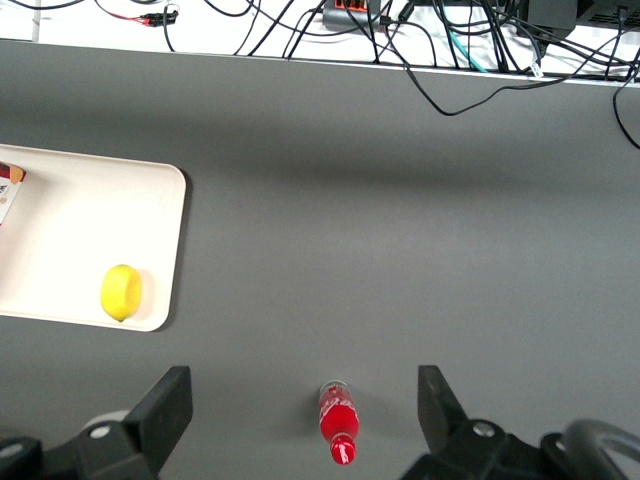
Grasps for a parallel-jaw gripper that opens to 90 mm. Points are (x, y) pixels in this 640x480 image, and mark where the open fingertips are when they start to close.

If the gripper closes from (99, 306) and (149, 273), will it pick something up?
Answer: Yes

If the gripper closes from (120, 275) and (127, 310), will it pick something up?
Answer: No

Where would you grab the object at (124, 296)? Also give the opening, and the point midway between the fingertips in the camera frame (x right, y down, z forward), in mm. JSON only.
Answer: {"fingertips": [[121, 263], [126, 322]], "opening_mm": 90, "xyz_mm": [-308, 80, 588]}

